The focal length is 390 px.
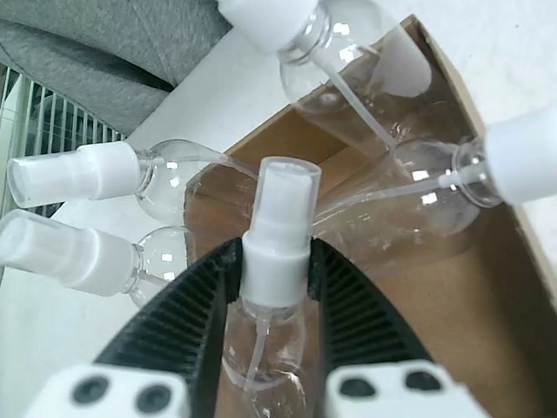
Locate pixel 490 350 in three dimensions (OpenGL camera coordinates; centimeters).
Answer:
(8.6, -5.9, -16.5)

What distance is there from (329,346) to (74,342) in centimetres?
39.8

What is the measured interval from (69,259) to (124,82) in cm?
33.3

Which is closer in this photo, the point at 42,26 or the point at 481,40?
the point at 481,40

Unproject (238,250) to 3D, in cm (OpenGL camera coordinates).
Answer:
(-1.6, -1.4, -13.3)

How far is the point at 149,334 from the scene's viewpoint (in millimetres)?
93

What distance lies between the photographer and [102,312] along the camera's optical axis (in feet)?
1.251

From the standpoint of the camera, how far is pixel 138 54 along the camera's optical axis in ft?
1.255

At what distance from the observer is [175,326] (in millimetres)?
97

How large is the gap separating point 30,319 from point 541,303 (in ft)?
1.855

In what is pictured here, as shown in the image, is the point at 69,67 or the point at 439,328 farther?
the point at 69,67

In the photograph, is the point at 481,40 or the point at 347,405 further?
the point at 481,40

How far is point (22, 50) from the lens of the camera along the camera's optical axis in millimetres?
361

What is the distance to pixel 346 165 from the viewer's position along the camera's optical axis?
0.778 feet

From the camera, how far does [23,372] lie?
0.483m

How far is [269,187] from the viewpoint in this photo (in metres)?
0.127

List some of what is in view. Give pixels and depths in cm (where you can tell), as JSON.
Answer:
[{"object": "clear bottle", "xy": [281, 210]}, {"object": "cardboard box", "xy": [497, 295], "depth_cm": 16.9}]

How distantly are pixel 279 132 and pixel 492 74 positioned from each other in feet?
0.360
